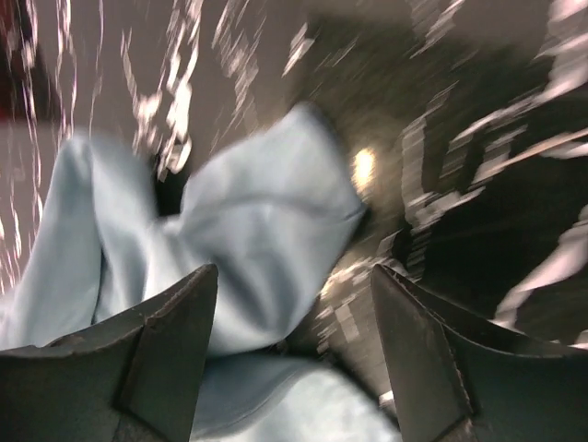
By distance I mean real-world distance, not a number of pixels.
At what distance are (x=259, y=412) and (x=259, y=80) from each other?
159 mm

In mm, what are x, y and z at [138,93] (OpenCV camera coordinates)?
(-99, -81, 230)

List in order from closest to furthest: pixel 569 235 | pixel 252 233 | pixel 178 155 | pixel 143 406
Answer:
pixel 143 406, pixel 569 235, pixel 252 233, pixel 178 155

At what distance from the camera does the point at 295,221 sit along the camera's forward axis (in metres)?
0.167

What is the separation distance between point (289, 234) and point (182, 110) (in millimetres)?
102

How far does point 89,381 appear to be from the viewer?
5.8 centimetres

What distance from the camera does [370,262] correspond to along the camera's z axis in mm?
160

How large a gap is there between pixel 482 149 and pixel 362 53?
60 millimetres

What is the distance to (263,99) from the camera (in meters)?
0.176

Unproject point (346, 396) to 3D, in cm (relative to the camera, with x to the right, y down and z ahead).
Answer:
(2.6, 8.6, 17.5)

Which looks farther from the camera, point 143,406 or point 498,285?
point 498,285

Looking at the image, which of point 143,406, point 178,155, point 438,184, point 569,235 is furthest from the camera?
point 178,155

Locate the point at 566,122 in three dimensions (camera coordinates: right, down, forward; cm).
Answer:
(8.5, -3.1, 11.1)

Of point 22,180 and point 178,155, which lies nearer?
point 178,155

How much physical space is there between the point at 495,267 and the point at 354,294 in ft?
0.202

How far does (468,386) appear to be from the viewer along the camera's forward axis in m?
0.065

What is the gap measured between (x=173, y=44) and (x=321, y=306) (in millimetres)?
165

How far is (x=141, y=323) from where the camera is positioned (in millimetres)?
86

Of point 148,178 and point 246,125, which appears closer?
point 246,125

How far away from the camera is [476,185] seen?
130 mm

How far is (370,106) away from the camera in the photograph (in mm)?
146

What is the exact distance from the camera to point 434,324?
8.4cm

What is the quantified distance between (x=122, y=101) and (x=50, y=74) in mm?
101
